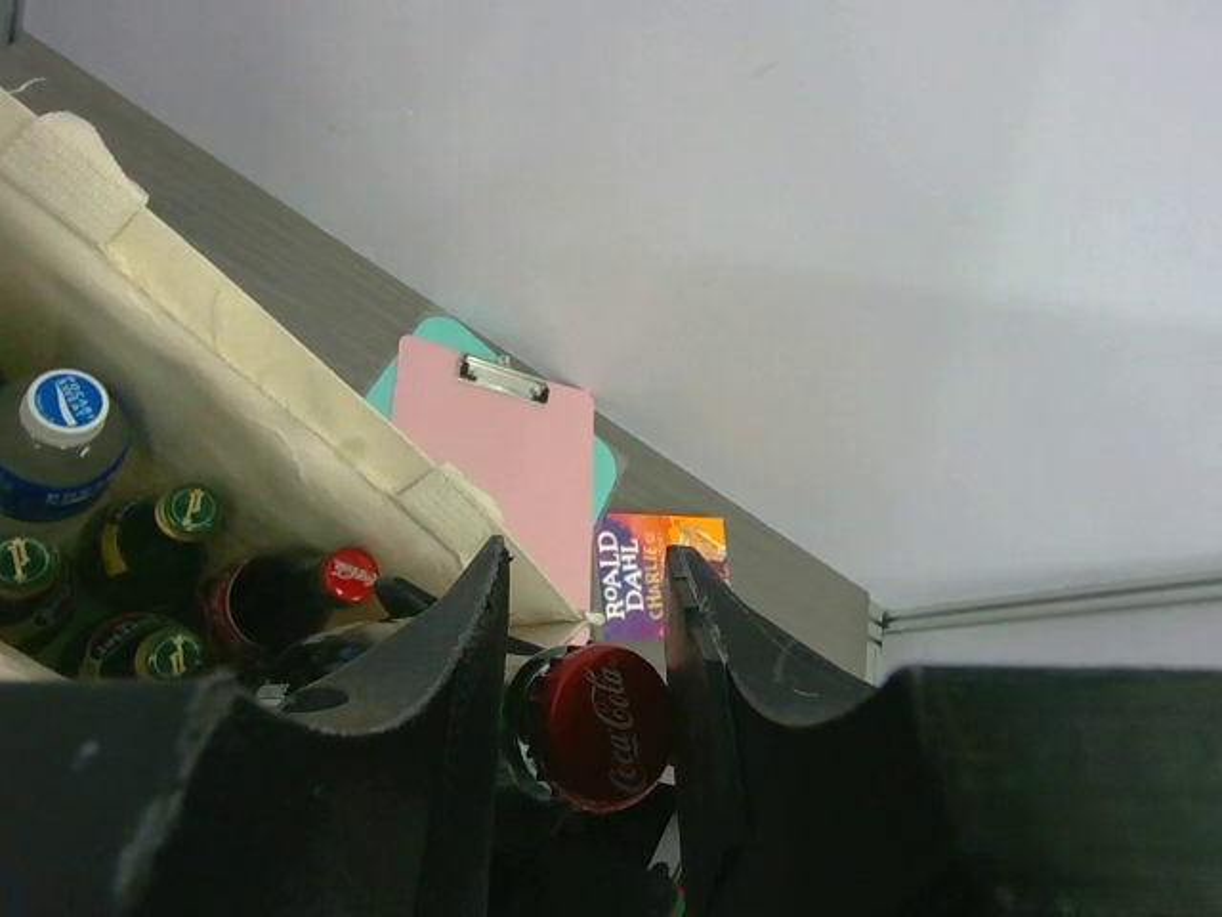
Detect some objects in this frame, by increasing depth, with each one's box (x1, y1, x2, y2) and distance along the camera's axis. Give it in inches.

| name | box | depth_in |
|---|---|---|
| dark bottle with red cap | [500, 644, 672, 812] | 4.5 |
| beige fabric bin | [0, 94, 586, 644] | 12.4 |
| green glass bottle | [0, 535, 74, 653] | 12.7 |
| clear plastic bottle | [0, 369, 130, 539] | 12.7 |
| green glass bottle | [57, 613, 206, 680] | 13.5 |
| green glass bottle | [76, 483, 223, 611] | 15.4 |
| dark bottle with red cap | [200, 546, 378, 659] | 15.5 |
| pink clipboard | [391, 336, 594, 609] | 28.8 |

